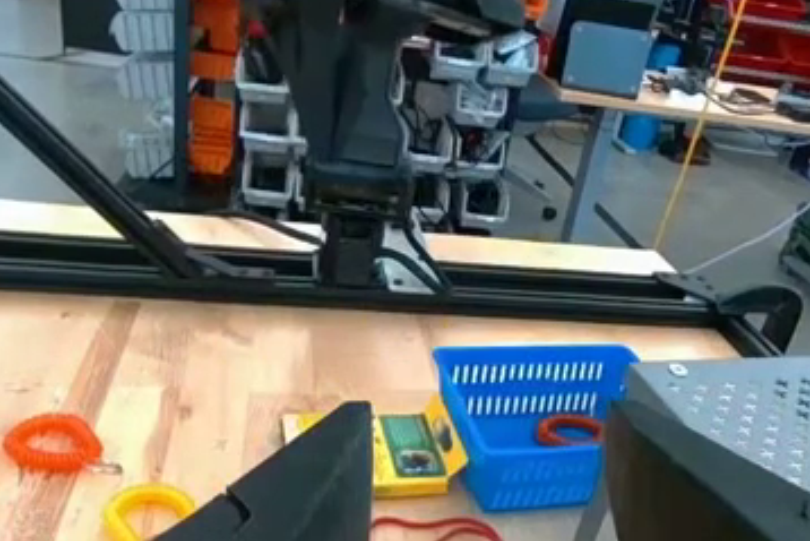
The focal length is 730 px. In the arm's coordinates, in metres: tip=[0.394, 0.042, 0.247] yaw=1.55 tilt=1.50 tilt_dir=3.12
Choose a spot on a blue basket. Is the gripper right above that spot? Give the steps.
Blue basket: at (510, 383)
Going straight down, the gripper lands: below the picture
Error right in the picture ≈ 0.076 m
Error up in the picture ≈ 0.360 m
Picture right, in the arm's axes = (cos(yaw), sin(yaw)) = (cos(1.55), sin(1.55)) = (0.021, 1.000)
Picture up, in the arm's axes = (-sin(yaw), cos(yaw)) = (-1.000, 0.021)
Move = error right · picture right + error up · picture up = 0.076 · (0.021, 1.000) + 0.360 · (-1.000, 0.021) = (-0.358, 0.084) m
Goal = tip + move = (0.394, 0.042) + (-0.358, 0.084) = (0.036, 0.126) m
Distance to move = √((-0.358)² + 0.084²) = 0.368 m
Lined up (within 0.02 m)? 0.368 ≥ 0.02, so no
